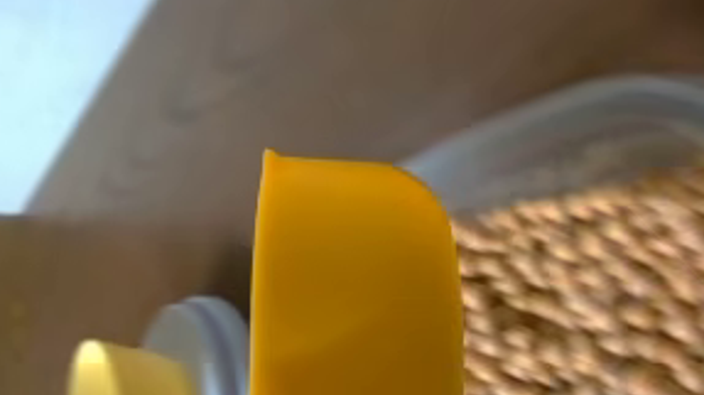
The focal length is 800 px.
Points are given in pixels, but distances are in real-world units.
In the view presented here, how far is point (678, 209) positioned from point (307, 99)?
254 mm

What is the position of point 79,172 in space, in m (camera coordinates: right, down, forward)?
(-0.296, -0.027, 0.837)

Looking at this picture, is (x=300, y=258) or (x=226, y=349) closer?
(x=300, y=258)

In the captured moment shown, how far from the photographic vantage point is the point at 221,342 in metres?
0.420

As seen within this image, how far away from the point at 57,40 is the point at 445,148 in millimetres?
576

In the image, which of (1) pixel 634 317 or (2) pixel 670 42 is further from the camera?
(2) pixel 670 42

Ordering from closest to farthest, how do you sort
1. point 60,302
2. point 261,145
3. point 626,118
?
point 626,118 < point 261,145 < point 60,302

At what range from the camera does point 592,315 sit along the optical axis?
197mm

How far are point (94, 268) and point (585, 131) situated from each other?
0.675 meters

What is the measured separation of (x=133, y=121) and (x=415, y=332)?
0.602 metres

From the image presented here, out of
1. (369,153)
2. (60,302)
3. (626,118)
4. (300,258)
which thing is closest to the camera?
(300,258)

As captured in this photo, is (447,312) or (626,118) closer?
(447,312)

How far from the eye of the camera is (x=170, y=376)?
0.423 m

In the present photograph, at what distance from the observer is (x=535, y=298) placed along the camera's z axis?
0.680ft

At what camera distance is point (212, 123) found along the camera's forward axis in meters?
0.520

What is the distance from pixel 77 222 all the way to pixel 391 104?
58.7 cm

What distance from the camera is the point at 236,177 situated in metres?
0.480

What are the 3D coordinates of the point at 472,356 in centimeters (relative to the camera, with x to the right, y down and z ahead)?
(3.0, 4.1, 21.1)

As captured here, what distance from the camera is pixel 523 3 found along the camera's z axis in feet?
0.936

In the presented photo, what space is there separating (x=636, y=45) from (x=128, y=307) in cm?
51.5

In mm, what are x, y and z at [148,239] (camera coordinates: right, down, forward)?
(-164, 33, 622)

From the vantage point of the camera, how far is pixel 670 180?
182 millimetres

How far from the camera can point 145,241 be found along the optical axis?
62.8cm
